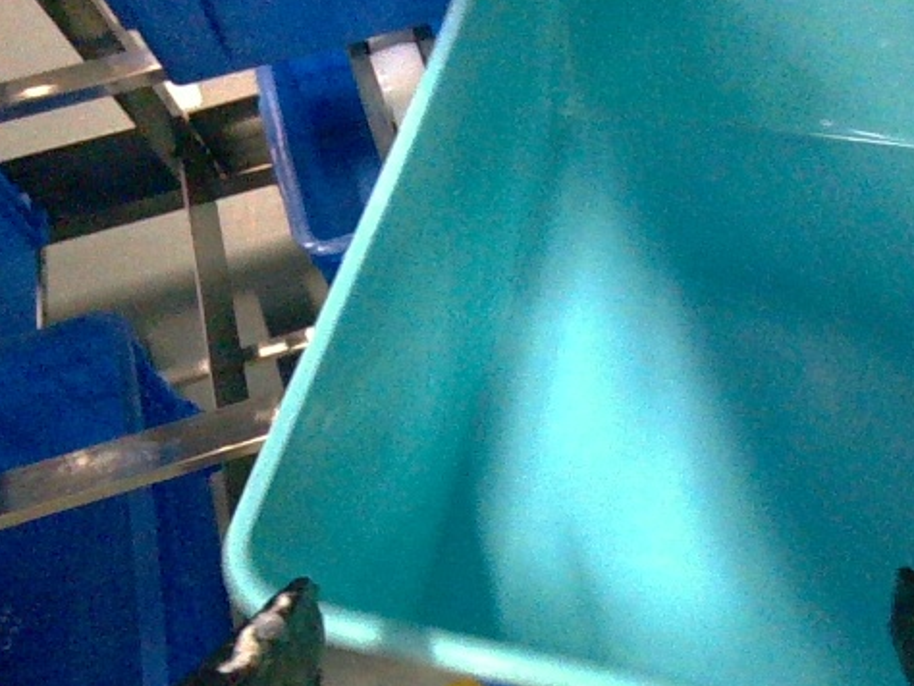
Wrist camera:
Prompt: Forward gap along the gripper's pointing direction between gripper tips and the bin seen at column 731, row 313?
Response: about 15.2 cm

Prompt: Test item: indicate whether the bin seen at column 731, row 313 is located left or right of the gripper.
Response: right

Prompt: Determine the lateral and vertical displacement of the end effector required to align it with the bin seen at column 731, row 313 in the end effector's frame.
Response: right 4.9 cm and down 2.3 cm

